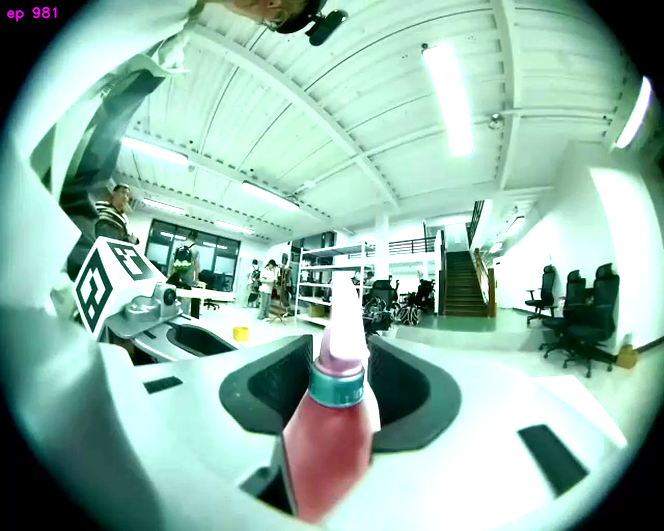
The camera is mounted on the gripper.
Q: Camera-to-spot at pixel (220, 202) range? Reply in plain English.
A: Its depth is about 3.50 metres.
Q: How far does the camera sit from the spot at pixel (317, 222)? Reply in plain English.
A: It's about 4.42 metres away.
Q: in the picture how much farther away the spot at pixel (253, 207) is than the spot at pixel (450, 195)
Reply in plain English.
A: 1.30 metres more distance.
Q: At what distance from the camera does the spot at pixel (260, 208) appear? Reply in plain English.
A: Around 3.90 metres.
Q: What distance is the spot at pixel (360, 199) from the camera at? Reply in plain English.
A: 3.34 metres, roughly.
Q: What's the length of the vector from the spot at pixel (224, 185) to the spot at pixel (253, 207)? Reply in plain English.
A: My estimate is 1.08 metres.
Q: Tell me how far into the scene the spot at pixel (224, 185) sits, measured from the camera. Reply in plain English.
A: Roughly 2.80 metres.
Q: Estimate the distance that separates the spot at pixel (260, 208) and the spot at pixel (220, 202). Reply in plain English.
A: 1.13 metres
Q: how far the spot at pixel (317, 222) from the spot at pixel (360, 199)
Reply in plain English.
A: That's roughly 1.53 metres.
